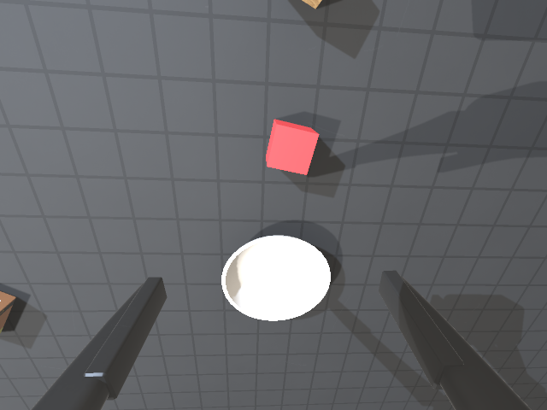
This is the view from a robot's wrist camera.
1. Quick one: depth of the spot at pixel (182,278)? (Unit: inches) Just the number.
8.5
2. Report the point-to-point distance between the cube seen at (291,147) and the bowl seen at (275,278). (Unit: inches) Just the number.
4.7
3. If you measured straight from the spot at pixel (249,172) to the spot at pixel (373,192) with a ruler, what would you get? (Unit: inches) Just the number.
3.7
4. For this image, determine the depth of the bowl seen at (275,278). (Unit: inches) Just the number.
8.5
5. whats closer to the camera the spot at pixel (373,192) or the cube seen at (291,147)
cube seen at (291,147)
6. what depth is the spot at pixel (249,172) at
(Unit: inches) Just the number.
7.0
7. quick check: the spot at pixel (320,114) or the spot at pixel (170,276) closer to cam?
spot at pixel (320,114)
